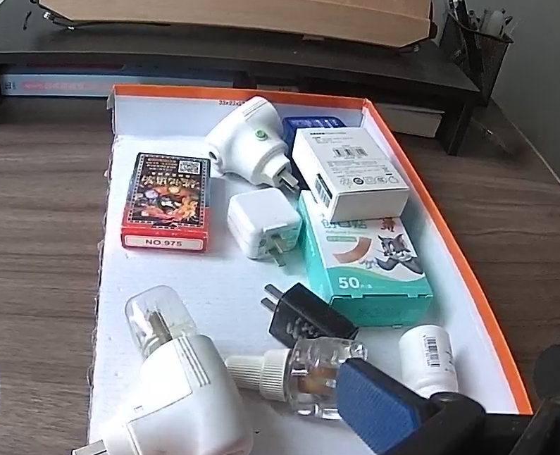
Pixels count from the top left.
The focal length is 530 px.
Camera distance of the point at 492,133?
Answer:
22.7 inches
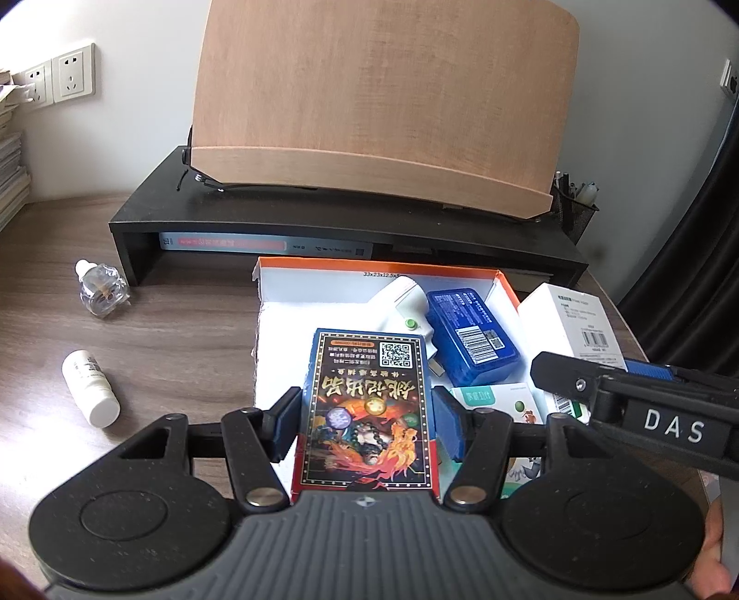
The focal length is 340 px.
Camera distance of the point at 484,308?
Answer:
11.8 inches
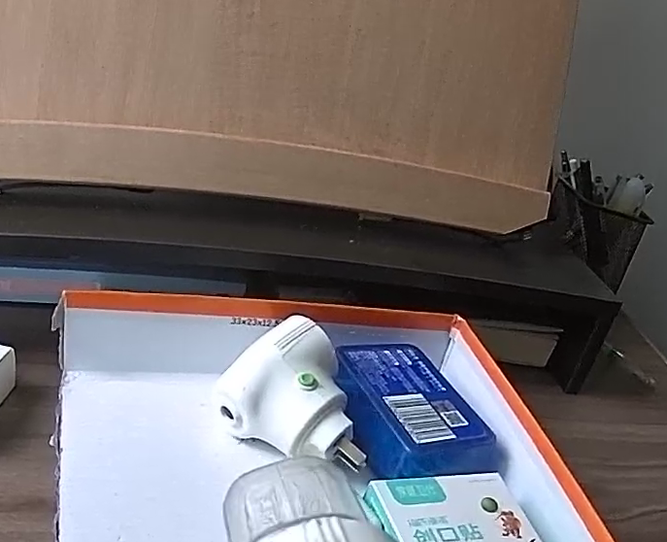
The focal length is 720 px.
Camera distance of the point at 658,369?
Answer:
22.2 inches
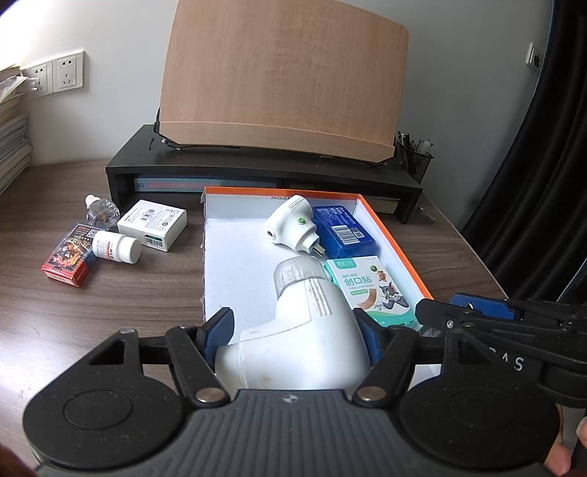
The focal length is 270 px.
Camera distance of the point at 333,212?
Answer:
14.6 inches
